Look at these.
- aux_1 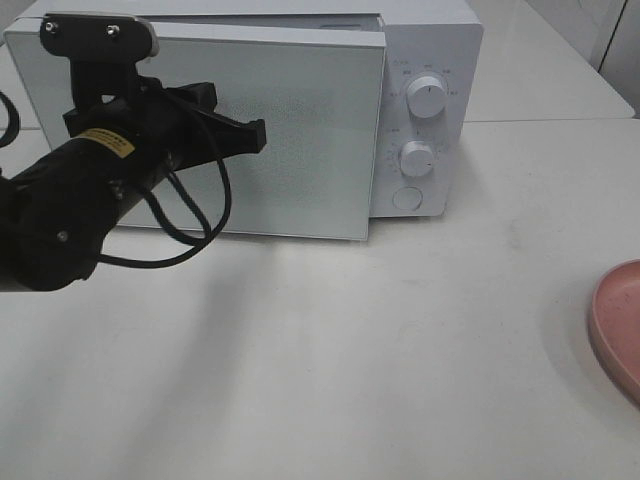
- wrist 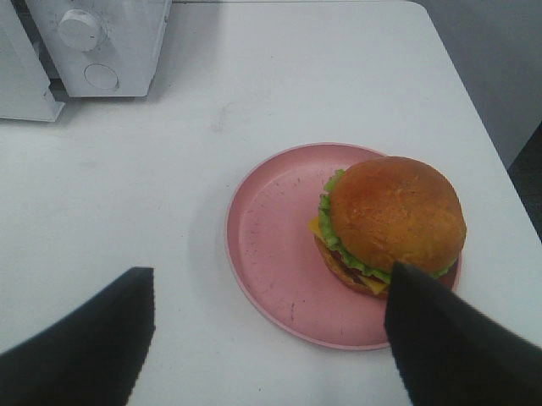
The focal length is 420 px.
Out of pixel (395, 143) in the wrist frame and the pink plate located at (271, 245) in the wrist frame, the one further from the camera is pixel (395, 143) in the wrist frame.
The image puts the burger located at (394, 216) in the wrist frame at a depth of 0.308 m.
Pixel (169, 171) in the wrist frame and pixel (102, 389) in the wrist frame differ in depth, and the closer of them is pixel (102, 389) in the wrist frame.
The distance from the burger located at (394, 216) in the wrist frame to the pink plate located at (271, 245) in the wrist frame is 0.129 m.
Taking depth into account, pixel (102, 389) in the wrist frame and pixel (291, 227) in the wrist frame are 0.326 m apart.
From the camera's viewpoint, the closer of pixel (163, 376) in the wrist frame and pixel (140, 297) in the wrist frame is pixel (140, 297) in the wrist frame.
